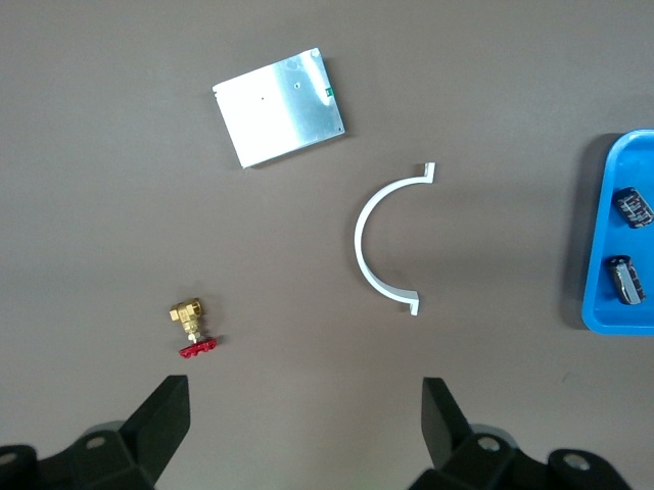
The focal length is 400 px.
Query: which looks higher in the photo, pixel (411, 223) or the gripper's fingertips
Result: Pixel (411, 223).
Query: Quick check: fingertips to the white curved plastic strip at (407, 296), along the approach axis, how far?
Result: 36.1 cm.
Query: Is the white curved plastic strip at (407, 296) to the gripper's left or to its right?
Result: Right.
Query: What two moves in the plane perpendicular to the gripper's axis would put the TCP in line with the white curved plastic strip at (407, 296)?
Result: 11.2 cm right, 3.2 cm down.
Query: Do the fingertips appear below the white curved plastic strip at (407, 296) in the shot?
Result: Yes.
